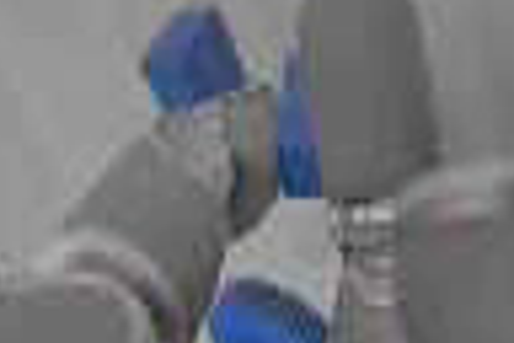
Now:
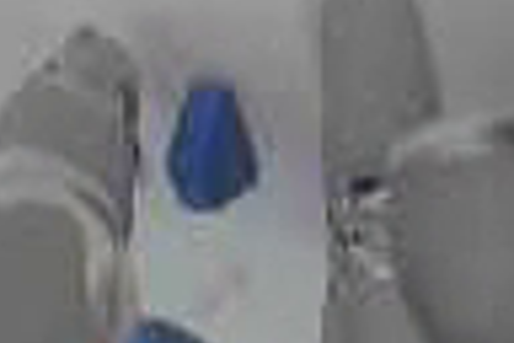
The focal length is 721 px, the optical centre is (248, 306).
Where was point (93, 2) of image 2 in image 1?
out of view
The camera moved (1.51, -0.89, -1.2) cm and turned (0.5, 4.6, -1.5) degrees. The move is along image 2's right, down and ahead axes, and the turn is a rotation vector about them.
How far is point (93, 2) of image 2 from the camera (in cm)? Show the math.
Match in image 1: out of view, so can't triangulate
Depth ≈ 15.9 cm
